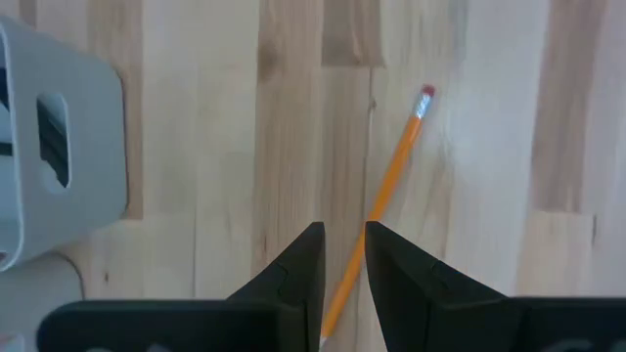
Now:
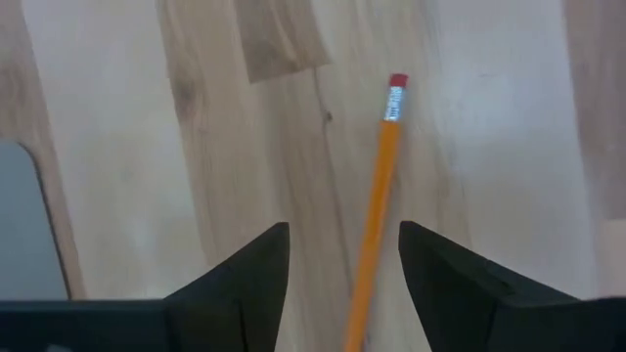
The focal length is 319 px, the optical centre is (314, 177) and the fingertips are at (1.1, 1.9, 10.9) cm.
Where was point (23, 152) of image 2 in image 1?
[115, 76]
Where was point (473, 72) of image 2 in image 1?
[475, 98]
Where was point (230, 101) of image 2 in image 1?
[303, 76]
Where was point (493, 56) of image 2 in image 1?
[492, 88]
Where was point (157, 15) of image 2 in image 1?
out of view
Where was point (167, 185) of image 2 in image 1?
[235, 130]
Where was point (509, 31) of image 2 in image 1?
[505, 74]
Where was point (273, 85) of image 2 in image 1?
[339, 72]
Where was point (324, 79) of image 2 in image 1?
[377, 77]
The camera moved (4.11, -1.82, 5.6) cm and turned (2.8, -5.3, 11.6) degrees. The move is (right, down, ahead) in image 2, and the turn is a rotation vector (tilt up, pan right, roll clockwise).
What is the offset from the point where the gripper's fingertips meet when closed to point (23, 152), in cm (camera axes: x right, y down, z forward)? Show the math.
Match in image 1: (115, 76)
Lens distortion: small
Corrected for the turn = (115, 76) rotated by (-2.8, 5.3, -11.6) degrees = (142, 134)
Disparity in x = 142 − 23 = 119 px
Pixels from centre = 142 − 314 = -172 px
Depth = (focal length × move right − pixels from centre × move ahead) ÷ disparity = (319 × 4.11 − (-172) × 5.6) ÷ 119 = (1311.09 − (-963.2)) ÷ 119 = 2274.29 ÷ 119 = 19.1 cm
Right of the camera ≈ -17.7 cm
Down from the camera ≈ -1.6 cm
From the fingertips = (right, down, depth) − fingertips = (-17.7, -1.6, 19.1) − (1.1, 1.9, 10.9) = (-18.8, -3.5, 8.2) cm
Between the fingers? no
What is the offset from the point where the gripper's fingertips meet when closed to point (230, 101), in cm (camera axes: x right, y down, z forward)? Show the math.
Match in image 1: (303, 76)
Lens distortion: small
Corrected for the turn = (303, 76) rotated by (-2.8, 5.3, -11.6) degrees = (314, 94)
Disparity in x = 314 − 230 = 84 px
Pixels from centre = 314 − 314 = 0 px
Depth = (focal length × move right − pixels from centre × move ahead) ÷ disparity = (319 × 4.11 − 0 × 5.6) ÷ 84 = (1311.09 − 0) ÷ 84 = 1311.09 ÷ 84 = 15.6 cm
Right of the camera = (x − centre x) × depth ÷ focal length = (230 − 314) × 15.6 ÷ 319 = -4.1 cm
Down from the camera = (y − centre y) × depth ÷ focal length = (101 − 177) × 15.6 ÷ 319 = -3.7 cm
From the fingertips = (right, down, depth) − fingertips = (-4.1, -3.7, 15.6) − (1.1, 1.9, 10.9) = (-5.2, -5.6, 4.7) cm
Between the fingers? no
